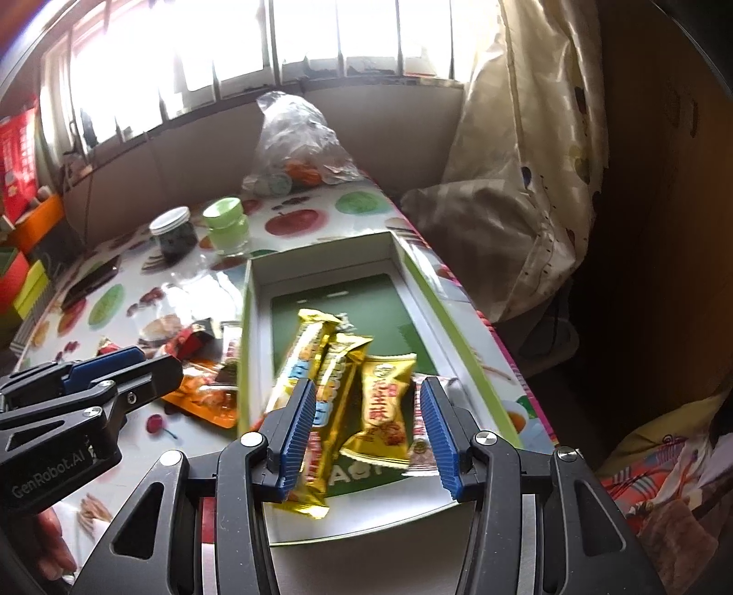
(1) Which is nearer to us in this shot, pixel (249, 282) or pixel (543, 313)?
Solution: pixel (249, 282)
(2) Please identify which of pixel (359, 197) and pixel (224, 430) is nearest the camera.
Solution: pixel (224, 430)
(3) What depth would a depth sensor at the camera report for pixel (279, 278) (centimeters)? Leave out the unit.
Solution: 27.8
